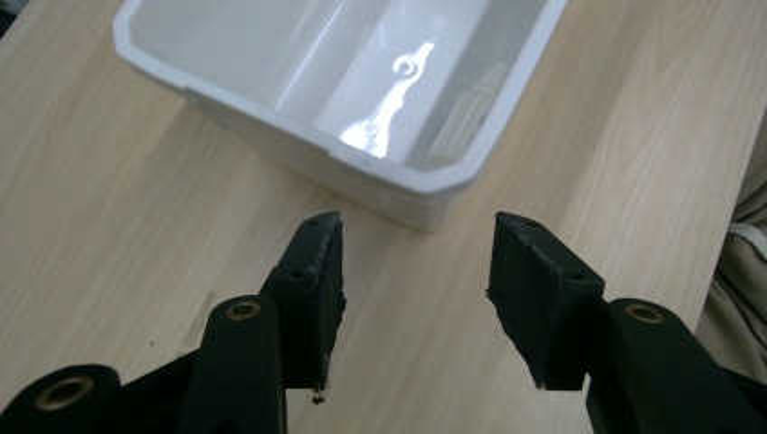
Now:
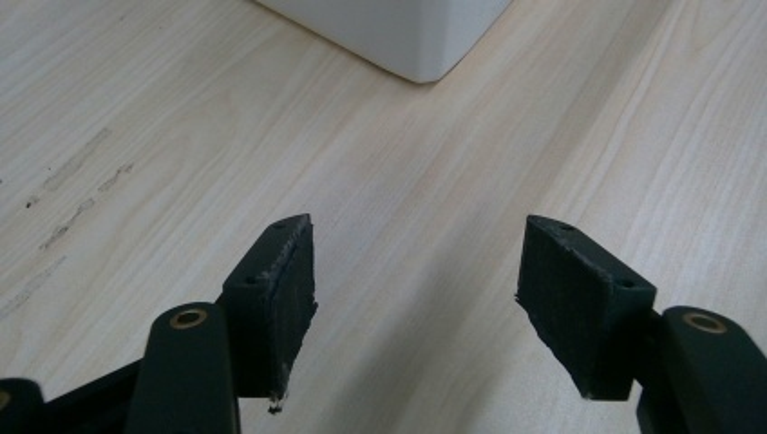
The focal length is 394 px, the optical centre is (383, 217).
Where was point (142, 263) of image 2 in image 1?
hidden
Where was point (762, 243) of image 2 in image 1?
hidden
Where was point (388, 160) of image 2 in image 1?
[415, 292]
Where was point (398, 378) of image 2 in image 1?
out of view
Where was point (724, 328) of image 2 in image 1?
on the gripper
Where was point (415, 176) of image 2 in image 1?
[436, 302]
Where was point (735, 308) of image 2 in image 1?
hidden
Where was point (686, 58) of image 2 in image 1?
[617, 177]
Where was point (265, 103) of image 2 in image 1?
hidden
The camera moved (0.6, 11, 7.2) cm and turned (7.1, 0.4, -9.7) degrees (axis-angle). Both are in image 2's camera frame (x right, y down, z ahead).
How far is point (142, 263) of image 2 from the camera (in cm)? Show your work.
Match in image 1: hidden, so can't triangulate
Depth by eye ≈ 16.8 cm
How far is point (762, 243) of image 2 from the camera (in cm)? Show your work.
Match in image 1: hidden, so can't triangulate
Depth by eye ≈ 15.6 cm
